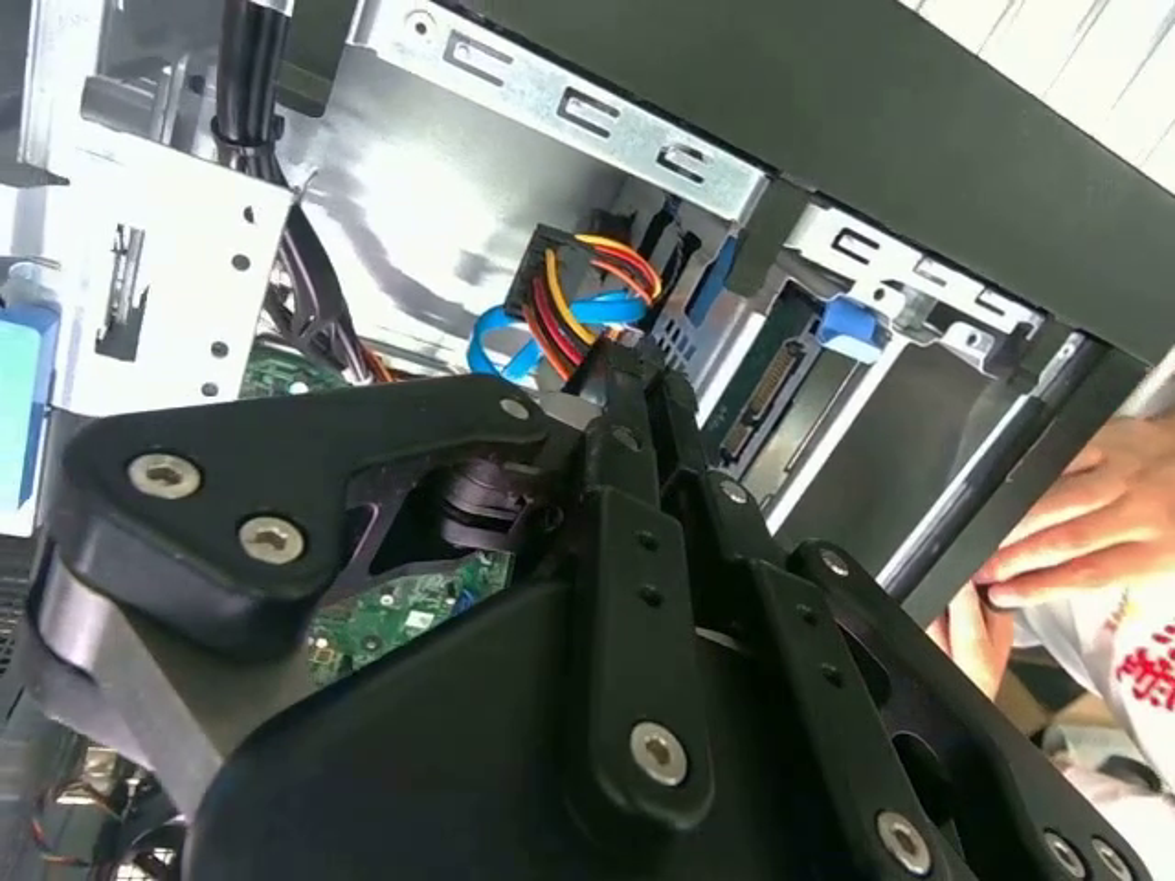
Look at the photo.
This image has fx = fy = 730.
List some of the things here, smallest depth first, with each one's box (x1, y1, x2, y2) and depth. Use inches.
perforated metal bracket: [349, 2, 767, 220], 4.9 in
perforated metal bracket: [55, 121, 294, 417], 5.5 in
blue plastic latch: [817, 297, 883, 363], 7.5 in
perforated metal bracket: [786, 202, 1045, 374], 7.7 in
black cable bundle: [213, 0, 371, 380], 7.8 in
black metal rod: [881, 336, 1109, 602], 8.1 in
blue cable: [466, 290, 648, 382], 8.9 in
green circuit board: [241, 343, 349, 398], 12.1 in
green circuit board: [308, 552, 512, 688], 15.5 in

